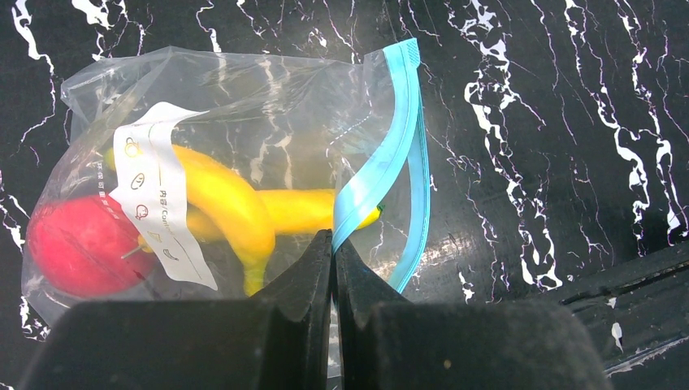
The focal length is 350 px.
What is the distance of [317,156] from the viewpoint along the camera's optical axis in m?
0.30

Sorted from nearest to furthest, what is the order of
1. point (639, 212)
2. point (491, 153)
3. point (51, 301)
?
1. point (51, 301)
2. point (491, 153)
3. point (639, 212)

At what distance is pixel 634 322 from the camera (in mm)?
354

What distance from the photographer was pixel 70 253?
235 millimetres

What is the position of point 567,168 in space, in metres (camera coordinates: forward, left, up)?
(0.349, -0.230, 0.030)

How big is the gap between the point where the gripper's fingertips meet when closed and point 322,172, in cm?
15.9

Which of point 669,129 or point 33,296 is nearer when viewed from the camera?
point 33,296

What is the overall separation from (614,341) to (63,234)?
0.49 m

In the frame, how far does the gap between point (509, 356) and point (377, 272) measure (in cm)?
29.0

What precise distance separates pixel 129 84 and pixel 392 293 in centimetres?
30.0

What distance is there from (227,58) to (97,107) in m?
0.11

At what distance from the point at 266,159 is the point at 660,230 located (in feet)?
1.34

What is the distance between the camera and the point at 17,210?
0.28 meters

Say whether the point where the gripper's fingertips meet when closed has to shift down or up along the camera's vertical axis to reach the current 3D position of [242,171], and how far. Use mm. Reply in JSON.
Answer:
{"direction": "up", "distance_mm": 40}

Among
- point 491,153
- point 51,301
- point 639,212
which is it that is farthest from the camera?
point 639,212

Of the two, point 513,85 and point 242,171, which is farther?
point 513,85

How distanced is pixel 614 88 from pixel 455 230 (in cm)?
23.2

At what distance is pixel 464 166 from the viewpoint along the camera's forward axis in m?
0.33

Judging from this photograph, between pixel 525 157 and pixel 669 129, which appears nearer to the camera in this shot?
pixel 525 157

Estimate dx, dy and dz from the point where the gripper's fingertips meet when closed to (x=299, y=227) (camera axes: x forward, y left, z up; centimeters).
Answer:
(10.5, 2.6, -0.4)

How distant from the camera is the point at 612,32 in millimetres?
364

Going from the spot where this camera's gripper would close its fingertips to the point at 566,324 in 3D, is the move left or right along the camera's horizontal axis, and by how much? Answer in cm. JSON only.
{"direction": "right", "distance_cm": 2.4}

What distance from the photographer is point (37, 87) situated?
28.1cm

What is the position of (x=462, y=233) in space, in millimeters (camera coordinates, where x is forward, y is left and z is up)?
(329, -117, -33)

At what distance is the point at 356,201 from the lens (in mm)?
130

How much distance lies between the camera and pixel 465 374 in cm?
2.9

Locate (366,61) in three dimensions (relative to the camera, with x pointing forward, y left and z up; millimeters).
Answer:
(319, -26, 125)
